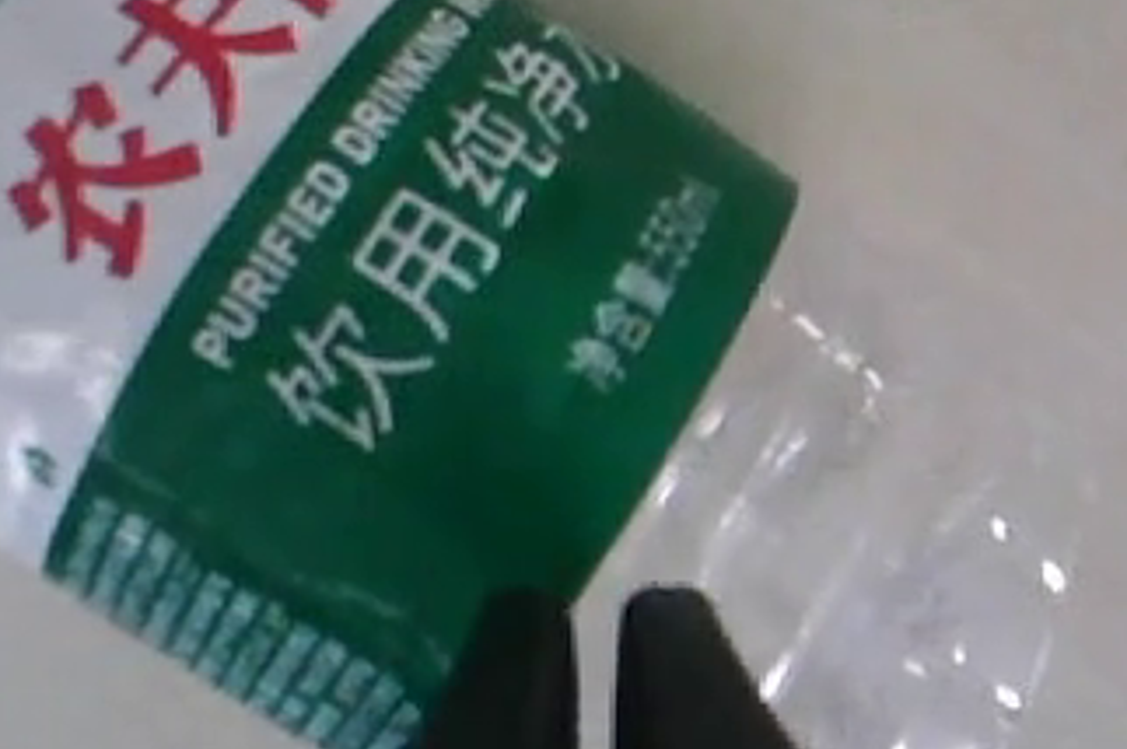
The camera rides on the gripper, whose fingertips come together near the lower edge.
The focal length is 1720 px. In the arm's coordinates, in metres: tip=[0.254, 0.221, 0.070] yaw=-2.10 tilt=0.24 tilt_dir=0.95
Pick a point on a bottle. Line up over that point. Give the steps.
Bottle: pixel (824, 512)
Spot straight below the gripper: (748, 339)
Gap right in the picture ≈ 0.009 m
Gap up in the picture ≈ -0.020 m
Picture right, in the arm's axes = (cos(yaw), sin(yaw)) = (cos(-2.10), sin(-2.10)) = (-0.505, -0.863)
Picture up, in the arm's axes = (-sin(yaw), cos(yaw)) = (0.863, -0.505)
Move = gap right × picture right + gap up × picture up = 0.009 × (-0.505, -0.863) + (-0.020) × (0.863, -0.505) = (-0.022, 0.002) m
Goal = tip + move = (0.254, 0.221) + (-0.022, 0.002) = (0.232, 0.223) m
Length of the move = √((-0.022)² + 0.002²) = 0.022 m
Lined up to begin with (within 0.02 m)? 0.022 ≥ 0.02, so no
